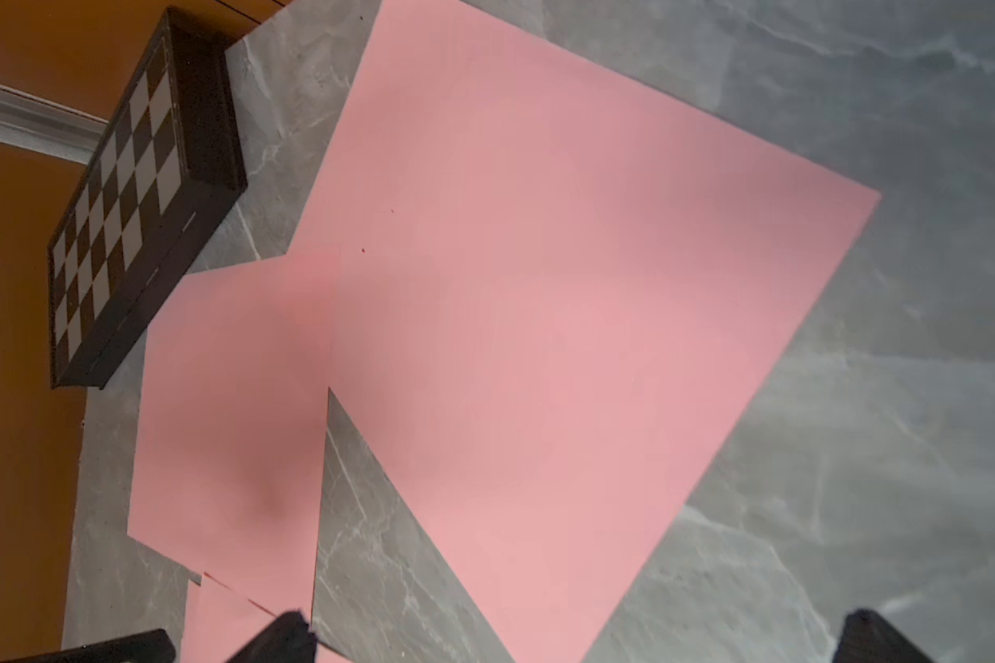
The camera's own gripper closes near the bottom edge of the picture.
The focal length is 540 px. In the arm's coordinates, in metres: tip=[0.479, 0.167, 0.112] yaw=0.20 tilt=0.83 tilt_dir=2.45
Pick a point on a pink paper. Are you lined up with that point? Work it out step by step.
Pink paper: pixel (590, 253)
Going straight down, the gripper lands at: (751, 540)
Gap right in the image ~ -0.062 m
Gap up in the image ~ 0.099 m
Image right, in the arm's axes = (cos(yaw), sin(yaw)) = (cos(0.20), sin(0.20)) = (0.980, 0.199)
Image up, in the arm's axes = (-sin(yaw), cos(yaw)) = (-0.199, 0.980)
Move = gap right * image right + gap up * image up = -0.062 * (0.980, 0.199) + 0.099 * (-0.199, 0.980) = (-0.080, 0.085) m
New position = tip + move = (0.479, 0.167) + (-0.080, 0.085) = (0.399, 0.252) m
Length of the move = sqrt((-0.080)**2 + 0.085**2) = 0.117 m
Lined up (within 0.02 m)? 0.117 >= 0.02, so no
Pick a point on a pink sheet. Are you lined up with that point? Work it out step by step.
Pink sheet: pixel (239, 339)
Going straight down, the gripper lands at: (751, 540)
Gap right in the image ~ -0.363 m
Gap up in the image ~ 0.087 m
Image right, in the arm's axes = (cos(yaw), sin(yaw)) = (cos(0.20), sin(0.20)) = (0.980, 0.199)
Image up, in the arm's axes = (-sin(yaw), cos(yaw)) = (-0.199, 0.980)
Move = gap right * image right + gap up * image up = -0.363 * (0.980, 0.199) + 0.087 * (-0.199, 0.980) = (-0.373, 0.013) m
New position = tip + move = (0.479, 0.167) + (-0.373, 0.013) = (0.106, 0.180) m
Length of the move = sqrt((-0.373)**2 + 0.013**2) = 0.373 m
Lined up (within 0.02 m)? 0.373 >= 0.02, so no
